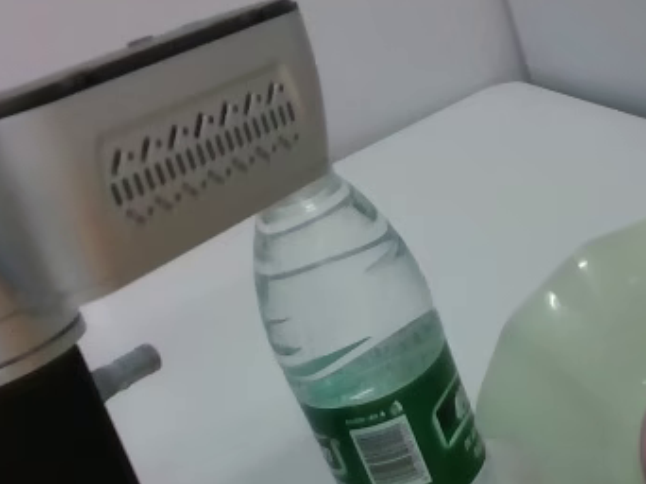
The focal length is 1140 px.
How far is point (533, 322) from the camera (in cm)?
46.5
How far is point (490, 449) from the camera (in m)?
0.492
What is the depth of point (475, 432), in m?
0.430
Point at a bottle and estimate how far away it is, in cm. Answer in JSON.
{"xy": [350, 320], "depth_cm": 38.5}
